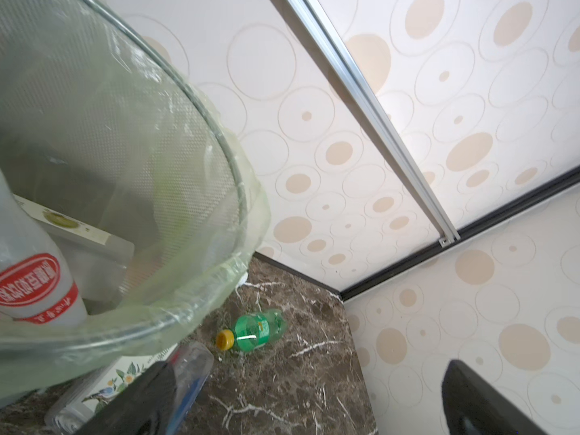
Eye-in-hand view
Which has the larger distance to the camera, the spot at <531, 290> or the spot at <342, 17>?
the spot at <531, 290>

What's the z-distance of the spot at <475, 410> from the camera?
about 7.2 cm

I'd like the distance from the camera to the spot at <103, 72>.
about 25.9 cm

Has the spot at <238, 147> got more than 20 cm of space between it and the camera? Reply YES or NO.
YES

